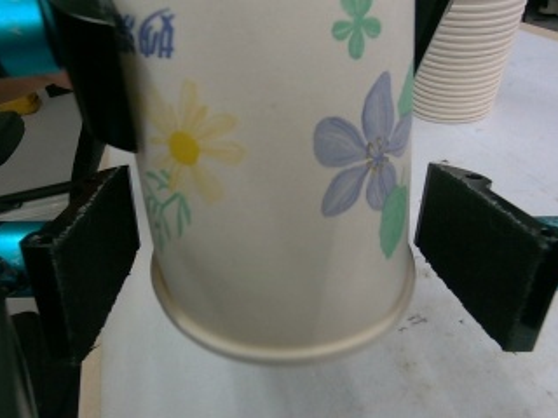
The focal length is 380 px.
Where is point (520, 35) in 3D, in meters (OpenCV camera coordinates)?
(0.286, -0.206, 0.473)

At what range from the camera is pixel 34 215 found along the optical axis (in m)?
1.322

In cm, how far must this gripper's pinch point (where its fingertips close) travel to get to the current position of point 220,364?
10.8

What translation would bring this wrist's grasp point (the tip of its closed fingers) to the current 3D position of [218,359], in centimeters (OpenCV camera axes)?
(-3.0, 7.0, 7.7)

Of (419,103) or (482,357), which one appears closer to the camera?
(482,357)

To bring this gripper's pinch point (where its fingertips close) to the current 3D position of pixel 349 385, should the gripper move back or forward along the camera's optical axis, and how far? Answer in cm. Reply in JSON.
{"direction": "forward", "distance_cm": 6.4}

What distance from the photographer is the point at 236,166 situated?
3.00 inches

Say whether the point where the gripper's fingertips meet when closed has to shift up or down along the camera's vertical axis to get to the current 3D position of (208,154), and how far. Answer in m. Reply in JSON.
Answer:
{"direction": "up", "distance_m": 0.018}

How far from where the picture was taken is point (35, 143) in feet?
5.724

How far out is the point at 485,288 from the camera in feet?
0.288

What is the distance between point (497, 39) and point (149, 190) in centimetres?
31.2

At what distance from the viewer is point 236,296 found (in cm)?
8.9

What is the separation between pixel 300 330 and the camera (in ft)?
0.298

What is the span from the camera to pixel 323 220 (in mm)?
82

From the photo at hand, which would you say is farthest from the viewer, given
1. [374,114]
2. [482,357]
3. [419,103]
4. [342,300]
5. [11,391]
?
[419,103]

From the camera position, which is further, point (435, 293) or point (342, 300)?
point (435, 293)

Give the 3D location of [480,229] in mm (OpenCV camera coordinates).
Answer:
(45, 5, 90)

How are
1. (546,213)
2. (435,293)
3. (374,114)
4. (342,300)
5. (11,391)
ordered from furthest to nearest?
(546,213) > (435,293) > (342,300) > (374,114) > (11,391)

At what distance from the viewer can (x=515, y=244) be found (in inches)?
3.12

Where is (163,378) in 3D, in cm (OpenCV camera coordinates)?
(-5.8, 8.5, 18.4)

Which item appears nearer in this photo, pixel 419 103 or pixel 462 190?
pixel 462 190

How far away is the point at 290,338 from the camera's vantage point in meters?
0.092

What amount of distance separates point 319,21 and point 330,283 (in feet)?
0.180

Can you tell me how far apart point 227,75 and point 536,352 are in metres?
0.193

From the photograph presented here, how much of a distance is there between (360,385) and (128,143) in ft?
0.495

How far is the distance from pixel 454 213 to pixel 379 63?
50 mm
